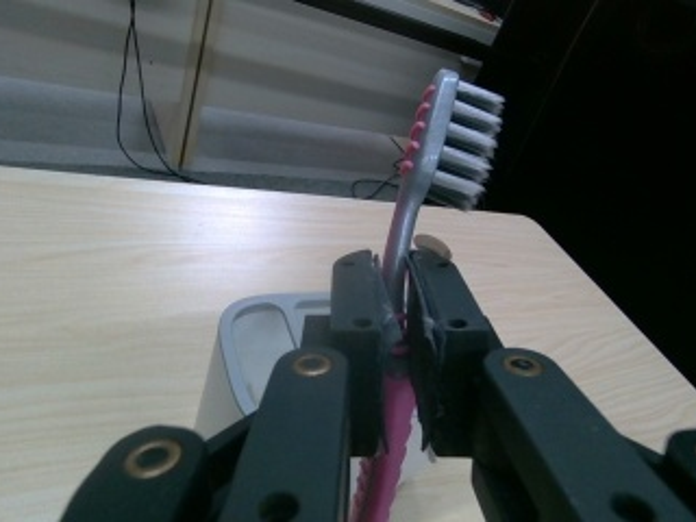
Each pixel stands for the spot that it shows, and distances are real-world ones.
Q: distance between the point at column 305, row 35 and the point at column 464, row 51?
around 1.7 feet
Q: distance between the point at column 557, row 229 and the point at column 429, row 390?
around 4.9 feet
Q: distance between the point at column 125, row 68 and the point at column 7, row 394?
around 4.3 feet
Which one is less deep in the scene, the point at column 305, row 35 or the point at column 436, row 140?
the point at column 436, row 140
Which is at a greater distance from the camera, the point at column 557, row 229 or the point at column 7, row 394?
the point at column 557, row 229
For this image, determine the depth of the point at column 429, row 390.
around 0.3 feet
What distance separates the point at column 125, row 68 from the camera?
around 4.4 feet
Estimate the camera's range to the point at column 464, row 51.
around 4.3 feet
